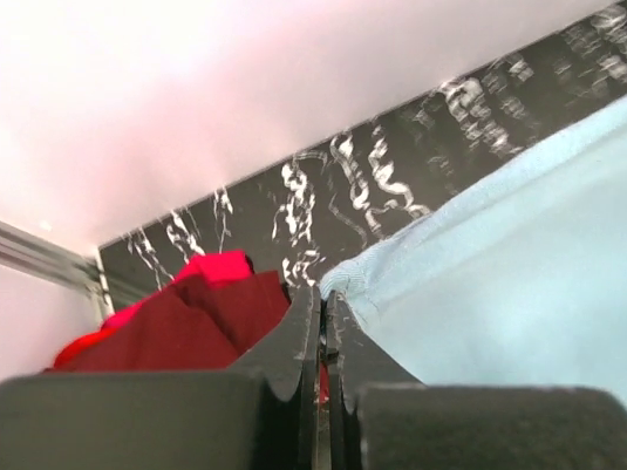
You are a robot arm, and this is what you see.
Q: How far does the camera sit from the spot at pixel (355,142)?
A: In camera coordinates, the spot at pixel (355,142) has a depth of 23.0 in.
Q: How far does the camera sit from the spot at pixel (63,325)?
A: In camera coordinates, the spot at pixel (63,325) has a depth of 21.3 in.
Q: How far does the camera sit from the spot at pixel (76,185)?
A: In camera coordinates, the spot at pixel (76,185) has a depth of 19.4 in.
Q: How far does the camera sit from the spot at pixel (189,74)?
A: In camera coordinates, the spot at pixel (189,74) has a depth of 16.8 in.
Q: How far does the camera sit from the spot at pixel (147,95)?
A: In camera coordinates, the spot at pixel (147,95) has a depth of 16.8 in.
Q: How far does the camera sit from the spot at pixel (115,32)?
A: In camera coordinates, the spot at pixel (115,32) has a depth of 14.3 in.
